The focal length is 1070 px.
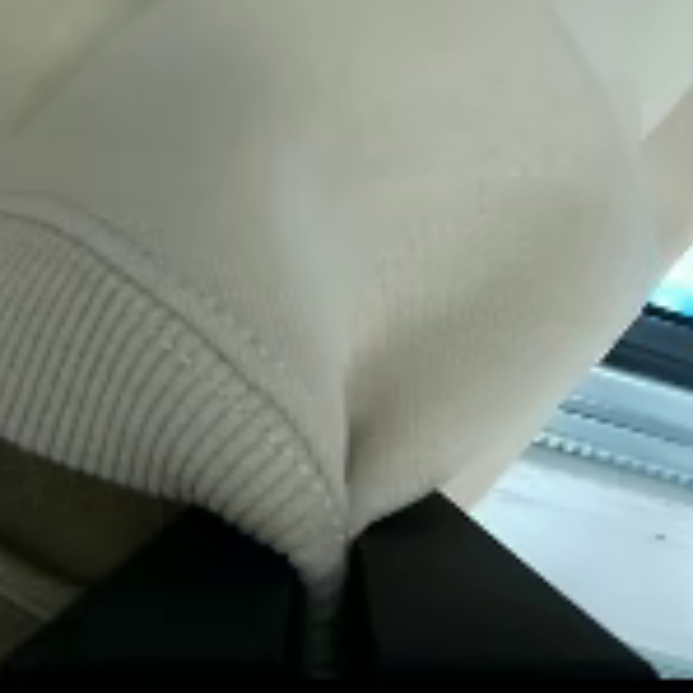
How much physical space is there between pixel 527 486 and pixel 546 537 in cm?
2.6

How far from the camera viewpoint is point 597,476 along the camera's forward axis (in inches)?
16.87

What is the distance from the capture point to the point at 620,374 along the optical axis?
407 millimetres

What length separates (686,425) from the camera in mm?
416

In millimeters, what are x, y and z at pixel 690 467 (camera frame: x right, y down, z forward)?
(136, 48, 425)

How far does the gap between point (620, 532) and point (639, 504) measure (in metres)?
0.015

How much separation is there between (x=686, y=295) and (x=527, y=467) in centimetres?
9.3

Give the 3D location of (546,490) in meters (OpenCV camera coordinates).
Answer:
(0.080, 0.058, 0.432)

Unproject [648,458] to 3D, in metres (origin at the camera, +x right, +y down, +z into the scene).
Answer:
(0.119, 0.044, 0.424)

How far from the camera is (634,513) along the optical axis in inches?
17.12

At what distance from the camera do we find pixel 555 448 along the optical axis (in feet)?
1.393

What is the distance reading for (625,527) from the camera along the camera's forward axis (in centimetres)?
43.7

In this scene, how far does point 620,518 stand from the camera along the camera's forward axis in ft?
1.430

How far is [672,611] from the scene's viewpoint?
45.5 cm

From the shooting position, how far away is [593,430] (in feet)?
1.374
